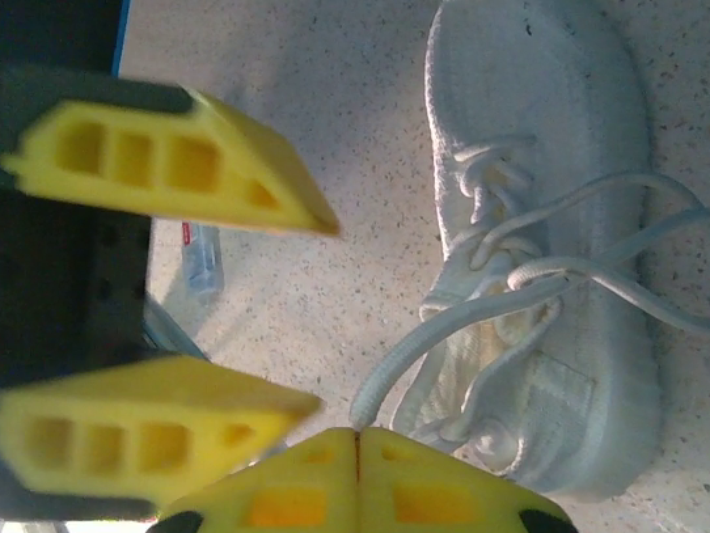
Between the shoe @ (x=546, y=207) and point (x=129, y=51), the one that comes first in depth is the shoe @ (x=546, y=207).
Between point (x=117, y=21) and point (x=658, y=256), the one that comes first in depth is point (x=658, y=256).
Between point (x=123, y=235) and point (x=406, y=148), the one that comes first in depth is point (x=123, y=235).
